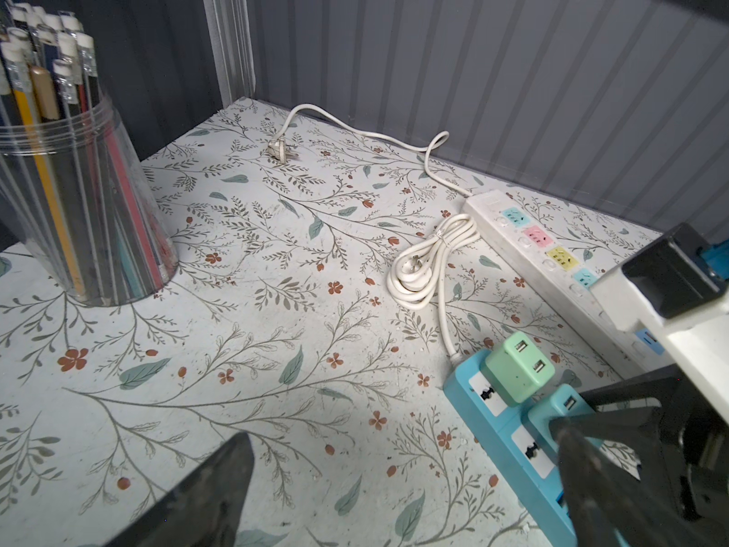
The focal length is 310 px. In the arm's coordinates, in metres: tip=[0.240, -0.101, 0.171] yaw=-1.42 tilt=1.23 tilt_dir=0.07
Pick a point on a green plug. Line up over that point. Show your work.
Green plug: pixel (518, 369)
Where the gripper would land: (348, 526)
Gap right in the image: about 0.110 m
Gap up in the image: about 0.081 m
Image right, in the arm's axes = (cos(yaw), sin(yaw)) = (cos(-1.42), sin(-1.42)) = (0.150, -0.989)
Image up, in the arm's axes = (-sin(yaw), cos(yaw)) = (0.989, 0.150)
Move = gap right * image right + gap up * image up = 0.110 * (0.150, -0.989) + 0.081 * (0.989, 0.150) = (0.097, -0.097) m
Target = tip + move = (0.240, -0.101) + (0.097, -0.097) = (0.337, -0.198) m
Length of the move = sqrt(0.097^2 + (-0.097)^2) = 0.137 m
Lined up to begin with (within 0.02 m)? 0.137 >= 0.02, so no
